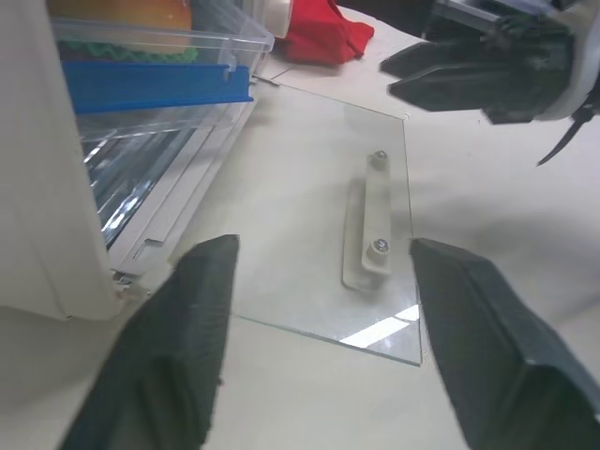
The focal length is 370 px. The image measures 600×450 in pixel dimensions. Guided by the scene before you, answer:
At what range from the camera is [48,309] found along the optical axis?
14.1cm

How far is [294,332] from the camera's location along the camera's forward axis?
19.5cm

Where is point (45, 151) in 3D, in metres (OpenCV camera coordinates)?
(-0.063, -0.019, 0.091)

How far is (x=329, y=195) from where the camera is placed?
0.919 ft

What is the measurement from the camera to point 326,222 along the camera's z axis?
0.26m

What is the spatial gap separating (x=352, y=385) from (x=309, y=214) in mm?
119

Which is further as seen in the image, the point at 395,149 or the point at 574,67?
the point at 395,149

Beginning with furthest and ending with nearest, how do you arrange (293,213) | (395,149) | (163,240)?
1. (395,149)
2. (293,213)
3. (163,240)

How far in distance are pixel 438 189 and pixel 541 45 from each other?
14.6 cm

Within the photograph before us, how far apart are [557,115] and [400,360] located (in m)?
0.17

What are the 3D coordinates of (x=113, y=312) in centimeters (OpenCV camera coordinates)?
(-7.1, 3.3, 14.1)

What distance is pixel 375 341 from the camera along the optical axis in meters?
0.20

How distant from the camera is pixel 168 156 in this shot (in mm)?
216

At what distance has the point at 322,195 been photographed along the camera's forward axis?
10.96 inches

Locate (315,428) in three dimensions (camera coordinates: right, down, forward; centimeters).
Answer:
(0.7, 9.0, 16.3)

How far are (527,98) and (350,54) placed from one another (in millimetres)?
314

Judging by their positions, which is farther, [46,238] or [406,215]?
[406,215]

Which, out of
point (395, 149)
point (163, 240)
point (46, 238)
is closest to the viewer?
point (46, 238)

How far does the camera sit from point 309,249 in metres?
0.23

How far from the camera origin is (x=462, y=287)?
2.83 inches

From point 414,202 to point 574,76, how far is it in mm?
134

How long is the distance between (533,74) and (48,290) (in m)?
0.25

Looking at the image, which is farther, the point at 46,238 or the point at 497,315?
the point at 46,238
